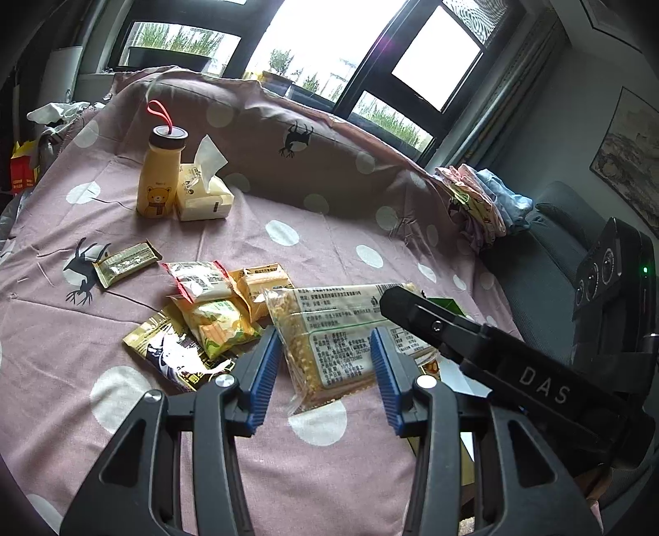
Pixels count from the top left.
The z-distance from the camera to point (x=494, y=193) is 80.8 cm.
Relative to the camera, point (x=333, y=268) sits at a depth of 45.4 cm.
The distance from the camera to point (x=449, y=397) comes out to 6.6 cm.
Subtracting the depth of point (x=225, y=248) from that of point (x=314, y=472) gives -17.9 cm.
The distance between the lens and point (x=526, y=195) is 107.6 cm.
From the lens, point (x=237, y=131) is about 48.1 cm away.
